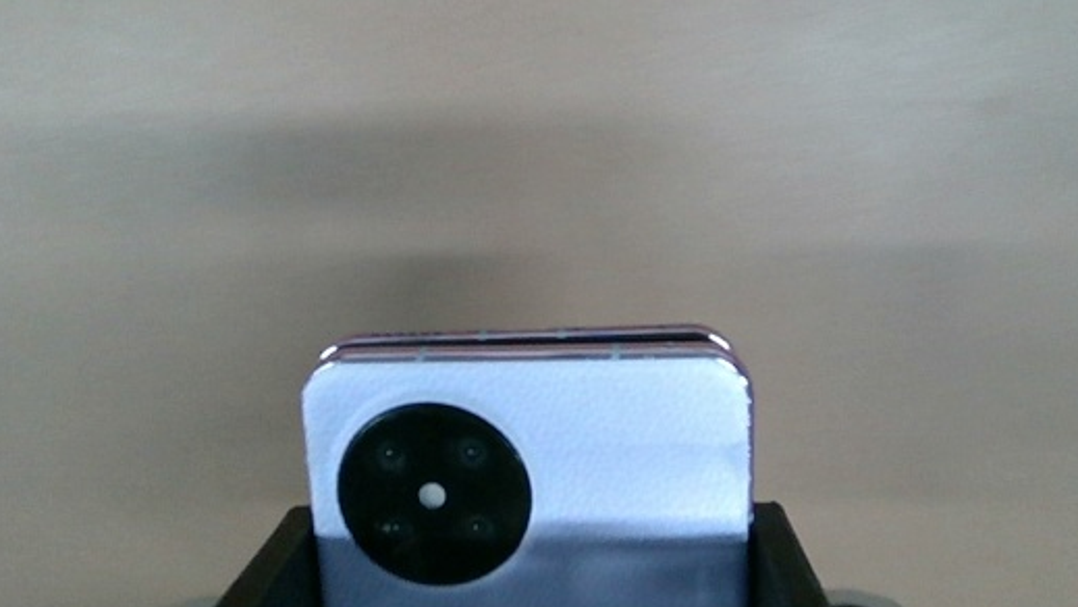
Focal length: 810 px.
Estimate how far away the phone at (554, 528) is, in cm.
13.1
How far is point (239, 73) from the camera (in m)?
0.28
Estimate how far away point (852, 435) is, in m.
0.28
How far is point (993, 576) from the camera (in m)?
0.29
